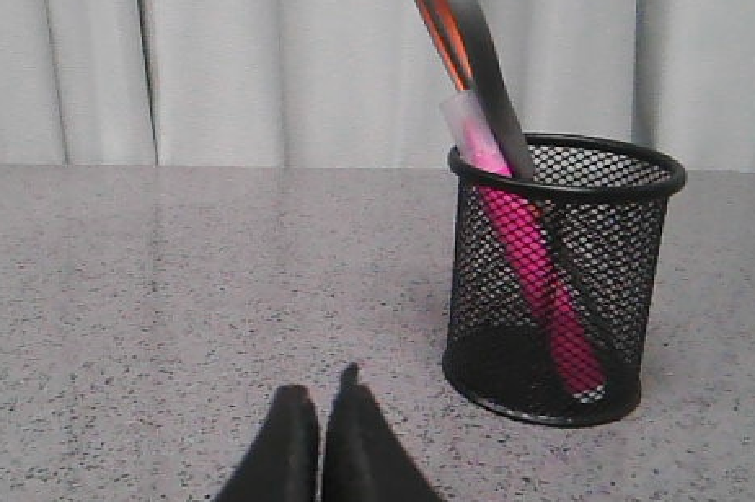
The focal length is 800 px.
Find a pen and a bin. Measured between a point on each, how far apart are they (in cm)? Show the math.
Pen: at (529, 255), depth ~ 29.2 cm
Bin: at (613, 313), depth ~ 29.9 cm
Offset in the image plane ~ 3.9 cm
Depth offset = 29.9 - 29.2 = 0.7 cm
Straight-line distance = sqrt(offset in the image plane**2 + depth offset**2) = sqrt(3.9**2 + 0.7**2) = 4.0 cm
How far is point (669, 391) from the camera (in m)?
0.337
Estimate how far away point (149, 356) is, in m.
0.355
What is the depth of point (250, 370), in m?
0.344
